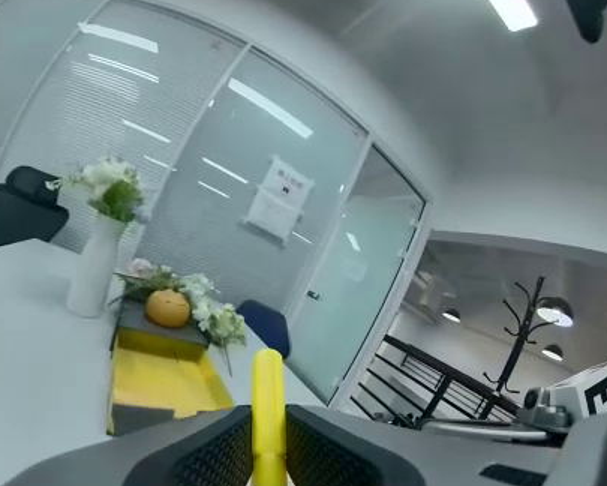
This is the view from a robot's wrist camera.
The tray near (159, 371) is less than 0.24 metres from camera, true? (Y/N)
N
Which is closer: the yellow-handled screwdriver near (266, 440), the spot at (141, 165)?
Depth-wise, of the yellow-handled screwdriver near (266, 440) and the spot at (141, 165), the nearer is the yellow-handled screwdriver near (266, 440).
The spot at (173, 360) — depth? A rough figure will do.
Looking through the camera, the spot at (173, 360) is about 0.4 metres away.
How far back from the lens is the spot at (372, 171)? A rough figure will do.
The estimated depth of the spot at (372, 171) from the camera is 2.1 metres.
Which is closer to where the photo was taken from, the spot at (456, 225) or the spot at (176, 162)?
Comparing the spot at (456, 225) and the spot at (176, 162), the smaller distance from the camera belongs to the spot at (176, 162).
Estimate the distance that separates the yellow-handled screwdriver near (266, 440) and the tray near (159, 371). A rough figure will do.
The yellow-handled screwdriver near (266, 440) and the tray near (159, 371) are 0.4 metres apart.
distance from the spot at (396, 110) to the spot at (358, 378)? A rough figure will do.
A string stretched from the spot at (396, 110) to the spot at (358, 378) would measure 2.5 metres.
